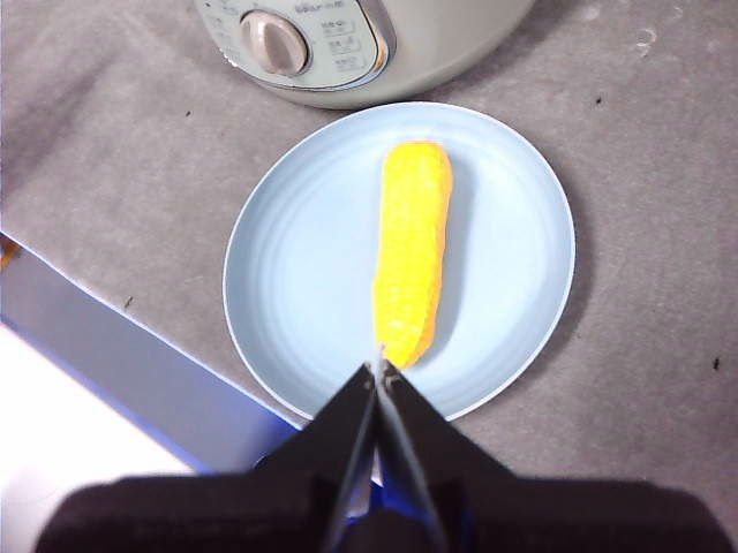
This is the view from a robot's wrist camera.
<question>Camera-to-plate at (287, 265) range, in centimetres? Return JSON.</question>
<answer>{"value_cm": 32.6}</answer>
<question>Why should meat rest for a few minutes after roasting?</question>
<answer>Resting helps the meat keep more of its juices when it is sliced.</answer>
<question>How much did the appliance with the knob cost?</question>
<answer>Can't tell from the photo.</answer>
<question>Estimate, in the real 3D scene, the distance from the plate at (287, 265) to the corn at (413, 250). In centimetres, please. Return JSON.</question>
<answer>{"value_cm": 9.2}</answer>
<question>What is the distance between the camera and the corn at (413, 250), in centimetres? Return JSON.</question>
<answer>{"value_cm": 27.3}</answer>
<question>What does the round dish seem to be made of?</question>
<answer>Possibly plastic or glazed ceramic.</answer>
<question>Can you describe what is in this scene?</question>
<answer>A yellow ear of corn lies on a round, pale blue plate on a grayish-brown surface. Behind the plate is the lower part of a light-colored appliance with a round knob and printed markings. Dark gripper fingers reach in from the bottom of the view.</answer>
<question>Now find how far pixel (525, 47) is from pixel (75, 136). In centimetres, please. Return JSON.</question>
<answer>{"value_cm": 36.5}</answer>
